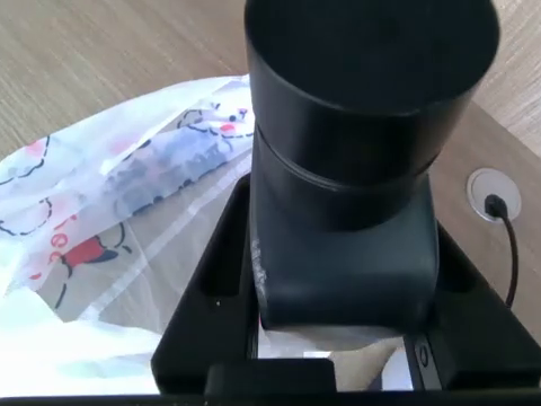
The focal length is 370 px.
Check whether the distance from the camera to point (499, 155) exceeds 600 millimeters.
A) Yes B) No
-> B
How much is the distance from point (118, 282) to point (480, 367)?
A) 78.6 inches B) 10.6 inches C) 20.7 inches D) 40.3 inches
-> B
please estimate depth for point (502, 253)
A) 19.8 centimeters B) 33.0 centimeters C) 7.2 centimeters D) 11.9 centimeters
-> B
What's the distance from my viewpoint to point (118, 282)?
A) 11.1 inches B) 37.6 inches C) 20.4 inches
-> A
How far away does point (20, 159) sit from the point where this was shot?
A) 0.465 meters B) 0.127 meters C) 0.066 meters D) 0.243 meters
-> D
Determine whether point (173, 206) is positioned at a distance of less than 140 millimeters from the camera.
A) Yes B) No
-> B
